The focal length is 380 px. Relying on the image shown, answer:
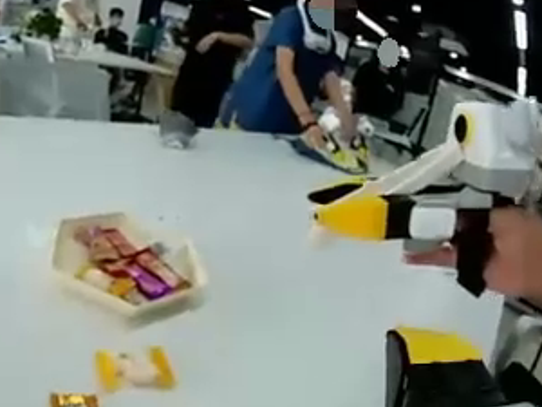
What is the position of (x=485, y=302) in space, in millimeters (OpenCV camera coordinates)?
(515, 237, 779)

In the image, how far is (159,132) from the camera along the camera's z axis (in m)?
1.169

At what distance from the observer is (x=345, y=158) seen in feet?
5.595

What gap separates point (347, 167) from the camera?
1.571 m

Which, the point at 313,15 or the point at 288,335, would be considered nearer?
the point at 288,335

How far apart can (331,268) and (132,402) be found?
468mm

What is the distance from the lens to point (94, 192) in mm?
651

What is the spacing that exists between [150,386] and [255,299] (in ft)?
0.749

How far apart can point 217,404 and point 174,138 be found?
33.74 inches

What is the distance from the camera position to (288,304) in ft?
1.813

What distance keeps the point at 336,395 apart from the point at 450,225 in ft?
0.861

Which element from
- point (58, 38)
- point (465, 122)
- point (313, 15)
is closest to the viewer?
point (465, 122)

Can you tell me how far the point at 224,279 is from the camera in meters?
0.559

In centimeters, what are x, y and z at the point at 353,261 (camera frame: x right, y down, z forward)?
(17.1, 11.8, 77.0)

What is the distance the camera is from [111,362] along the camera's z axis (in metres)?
0.337

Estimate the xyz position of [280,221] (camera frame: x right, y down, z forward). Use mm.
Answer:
(22, 39, 836)

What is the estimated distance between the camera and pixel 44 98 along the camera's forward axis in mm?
1015

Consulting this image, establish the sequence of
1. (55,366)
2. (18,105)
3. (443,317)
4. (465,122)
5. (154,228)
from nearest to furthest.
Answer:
(465,122)
(55,366)
(154,228)
(443,317)
(18,105)

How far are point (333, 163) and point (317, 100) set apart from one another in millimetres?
424

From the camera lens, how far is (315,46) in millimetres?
1635

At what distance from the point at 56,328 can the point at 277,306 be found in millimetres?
303

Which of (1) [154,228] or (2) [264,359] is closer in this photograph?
(2) [264,359]

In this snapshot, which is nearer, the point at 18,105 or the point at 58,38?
the point at 18,105
